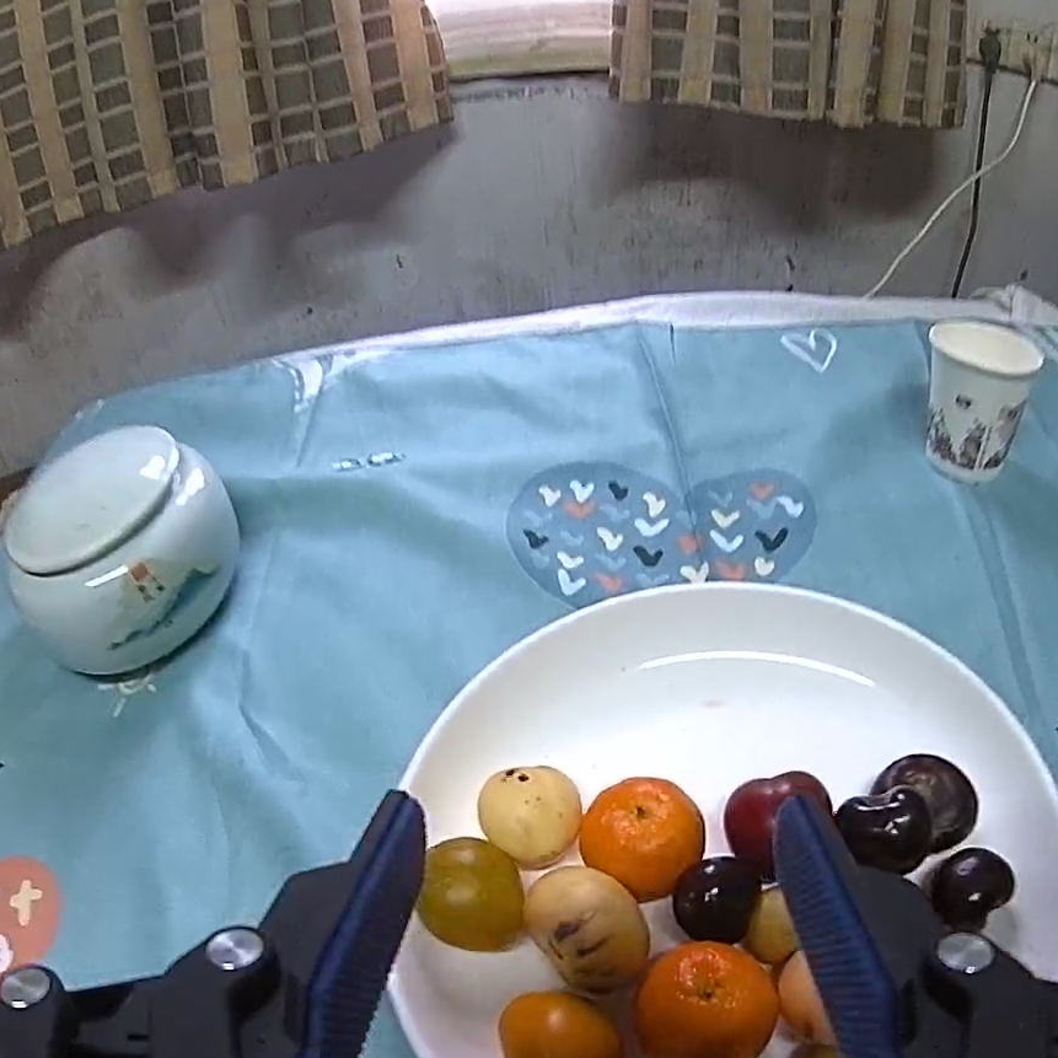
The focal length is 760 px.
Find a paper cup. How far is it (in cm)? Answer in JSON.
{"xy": [982, 365], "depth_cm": 36.6}
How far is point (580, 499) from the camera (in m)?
0.412
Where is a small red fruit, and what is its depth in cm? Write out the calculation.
Pixel: (751, 809)
Opposite edges: (733, 854), (810, 774)
Size in pixels = √((810 - 733)² + (854 - 774)²) = 111 px
Physical size ≈ 3.9 cm
Distance = focal length × physical size / size in pixels = 760 × 3.9 / 111 = 26.7 cm
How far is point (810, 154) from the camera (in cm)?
87.2
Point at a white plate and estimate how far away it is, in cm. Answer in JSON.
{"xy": [703, 687], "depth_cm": 31.9}
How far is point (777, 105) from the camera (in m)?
0.686
